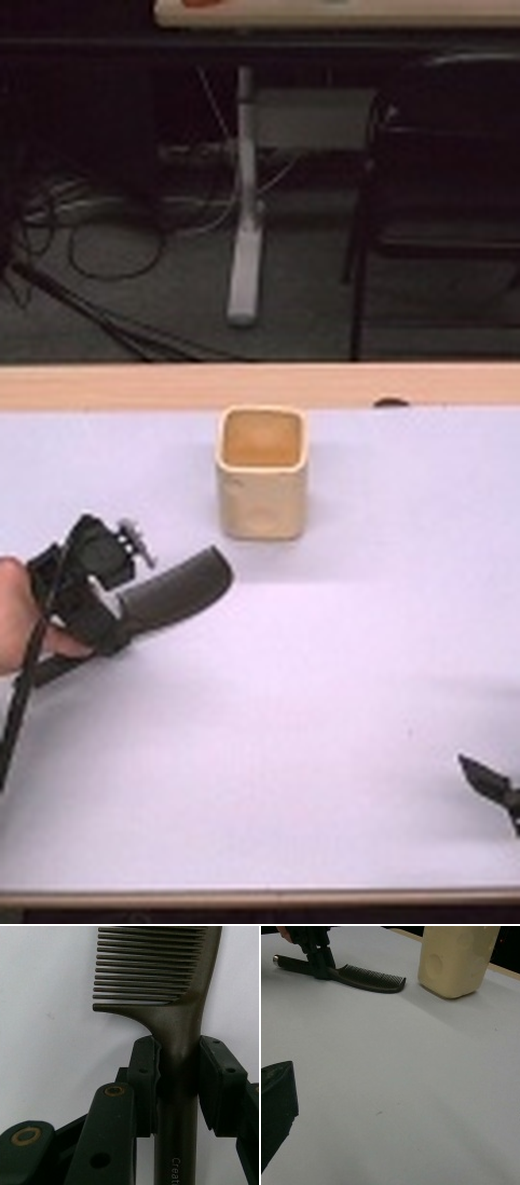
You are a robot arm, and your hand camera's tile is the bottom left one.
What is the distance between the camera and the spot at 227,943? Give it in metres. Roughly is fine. About 0.10 metres.
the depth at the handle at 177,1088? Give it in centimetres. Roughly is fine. Somewhere near 9 centimetres.
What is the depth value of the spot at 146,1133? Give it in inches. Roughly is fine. Depth: 3 inches.
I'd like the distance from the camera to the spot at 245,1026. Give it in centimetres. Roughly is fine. Looks like 10 centimetres.
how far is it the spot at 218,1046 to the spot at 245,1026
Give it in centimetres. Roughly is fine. They're about 3 centimetres apart.
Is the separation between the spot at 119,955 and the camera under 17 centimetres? yep
